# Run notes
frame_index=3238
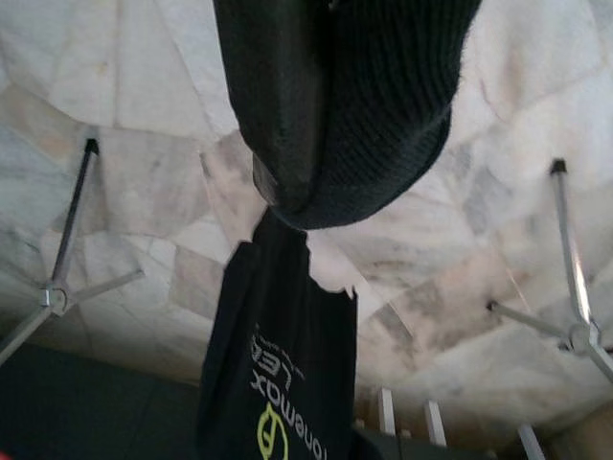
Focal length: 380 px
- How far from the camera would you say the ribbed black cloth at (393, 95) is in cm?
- 7.9 centimeters
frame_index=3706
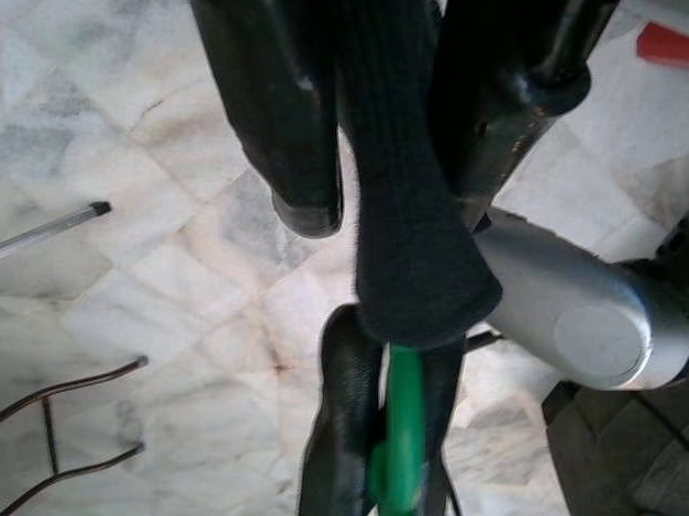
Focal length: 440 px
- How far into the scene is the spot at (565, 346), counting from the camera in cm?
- 29.0 centimeters
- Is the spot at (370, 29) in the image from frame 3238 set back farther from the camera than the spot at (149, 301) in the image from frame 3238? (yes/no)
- no
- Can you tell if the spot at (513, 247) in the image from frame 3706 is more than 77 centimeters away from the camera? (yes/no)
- no
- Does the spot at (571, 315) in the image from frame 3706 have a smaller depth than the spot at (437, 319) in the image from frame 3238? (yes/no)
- yes
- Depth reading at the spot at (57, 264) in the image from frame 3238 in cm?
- 81.3 centimeters
